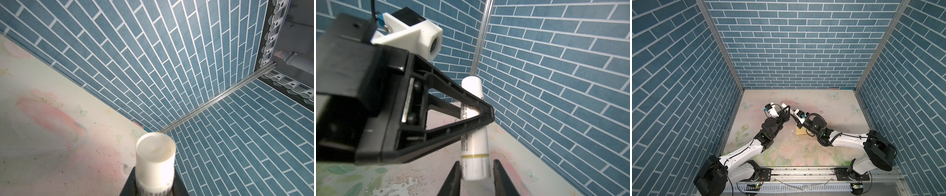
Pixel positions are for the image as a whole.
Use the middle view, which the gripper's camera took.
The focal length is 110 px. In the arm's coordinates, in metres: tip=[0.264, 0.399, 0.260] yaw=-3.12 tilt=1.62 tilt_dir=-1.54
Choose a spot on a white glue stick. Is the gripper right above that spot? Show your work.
White glue stick: pixel (475, 141)
Where the gripper would land: (474, 165)
Gap right in the picture ≈ -0.004 m
Gap up in the picture ≈ 0.006 m
Picture right, in the arm's axes = (cos(yaw), sin(yaw)) = (cos(-3.12), sin(-3.12)) = (-1.000, -0.022)
Picture up, in the arm's axes = (-sin(yaw), cos(yaw)) = (0.022, -1.000)
Move = gap right × picture right + gap up × picture up = -0.004 × (-1.000, -0.022) + 0.006 × (0.022, -1.000) = (0.004, -0.006) m
New position = tip + move = (0.264, 0.399) + (0.004, -0.006) = (0.268, 0.393) m
Length of the move = √(0.004² + (-0.006)²) = 0.007 m
Lined up (within 0.02 m)? 0.007 < 0.02, so yes
